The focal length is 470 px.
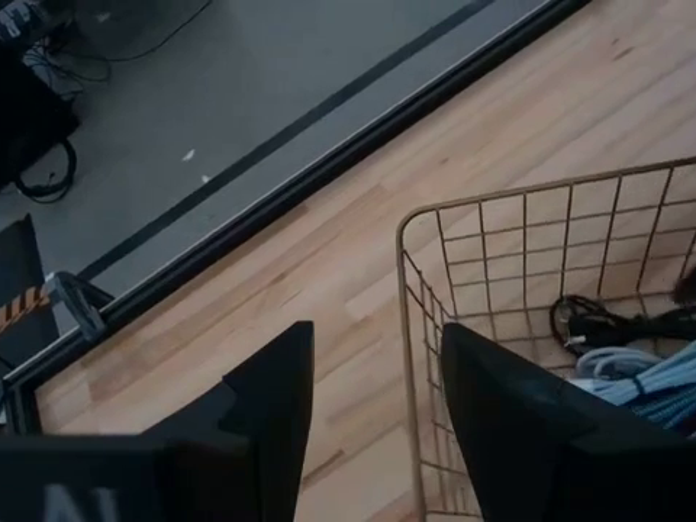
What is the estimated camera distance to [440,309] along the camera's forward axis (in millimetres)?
410

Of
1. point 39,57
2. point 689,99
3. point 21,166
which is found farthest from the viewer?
point 39,57

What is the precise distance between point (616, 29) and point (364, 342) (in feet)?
1.417

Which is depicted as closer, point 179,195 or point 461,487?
point 461,487

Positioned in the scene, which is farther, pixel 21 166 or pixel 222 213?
pixel 21 166

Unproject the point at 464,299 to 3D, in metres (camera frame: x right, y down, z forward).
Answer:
(0.102, 0.034, 0.412)

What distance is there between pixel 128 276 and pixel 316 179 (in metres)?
1.416

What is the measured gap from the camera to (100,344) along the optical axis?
0.499m

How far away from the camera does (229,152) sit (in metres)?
1.850

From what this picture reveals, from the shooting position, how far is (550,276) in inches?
15.76

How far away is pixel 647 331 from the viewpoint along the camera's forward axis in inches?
13.48

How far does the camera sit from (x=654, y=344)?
0.343 metres

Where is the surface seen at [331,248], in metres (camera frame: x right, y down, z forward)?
(-0.017, -0.012, 0.475)

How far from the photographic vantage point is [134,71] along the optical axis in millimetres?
2337

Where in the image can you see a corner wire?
(411, 311)

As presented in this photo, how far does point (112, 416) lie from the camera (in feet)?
1.488

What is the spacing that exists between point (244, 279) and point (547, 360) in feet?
0.971

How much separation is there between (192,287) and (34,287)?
5.563 ft
